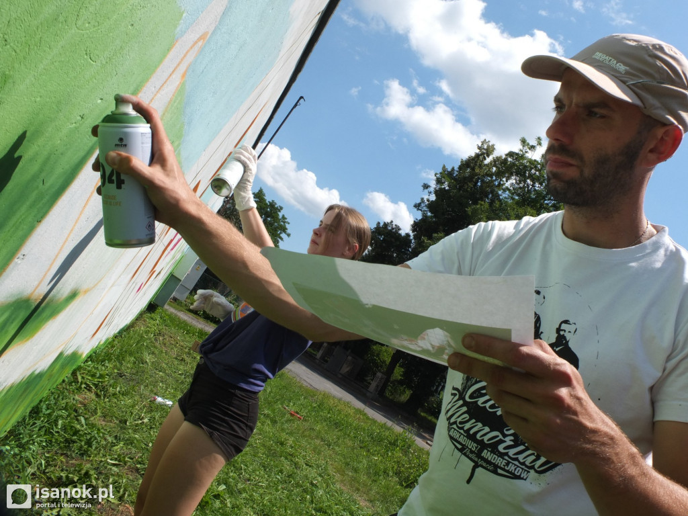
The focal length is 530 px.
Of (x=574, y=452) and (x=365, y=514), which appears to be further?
(x=365, y=514)

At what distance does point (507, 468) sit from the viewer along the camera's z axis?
155 centimetres

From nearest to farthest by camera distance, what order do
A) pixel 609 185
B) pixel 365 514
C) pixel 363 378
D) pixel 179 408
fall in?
pixel 609 185
pixel 179 408
pixel 365 514
pixel 363 378

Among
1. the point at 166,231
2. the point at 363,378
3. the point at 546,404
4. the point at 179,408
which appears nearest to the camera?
the point at 546,404

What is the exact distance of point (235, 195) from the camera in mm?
3203

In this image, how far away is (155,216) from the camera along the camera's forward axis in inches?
54.9

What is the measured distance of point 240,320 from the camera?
2969 millimetres

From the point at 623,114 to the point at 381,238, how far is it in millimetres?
27411

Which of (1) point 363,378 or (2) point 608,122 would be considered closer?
(2) point 608,122

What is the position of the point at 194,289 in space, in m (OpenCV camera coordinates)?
(-7.19, 1.53, 25.48)

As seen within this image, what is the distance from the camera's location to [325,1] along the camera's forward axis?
3383 mm

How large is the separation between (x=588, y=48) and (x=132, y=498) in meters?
3.45

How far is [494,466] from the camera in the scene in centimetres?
157

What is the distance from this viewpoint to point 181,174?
140cm

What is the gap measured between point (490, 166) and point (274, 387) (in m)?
20.5

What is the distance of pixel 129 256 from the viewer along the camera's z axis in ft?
10.5

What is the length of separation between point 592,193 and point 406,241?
88.5ft

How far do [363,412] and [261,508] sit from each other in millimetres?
9540

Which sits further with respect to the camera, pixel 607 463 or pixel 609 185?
pixel 609 185

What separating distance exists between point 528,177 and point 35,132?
1047 inches

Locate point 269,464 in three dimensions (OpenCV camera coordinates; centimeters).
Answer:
(-75, 206, 528)

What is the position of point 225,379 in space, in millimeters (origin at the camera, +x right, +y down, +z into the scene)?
(-618, 632, 2764)

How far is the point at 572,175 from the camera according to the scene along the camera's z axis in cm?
172
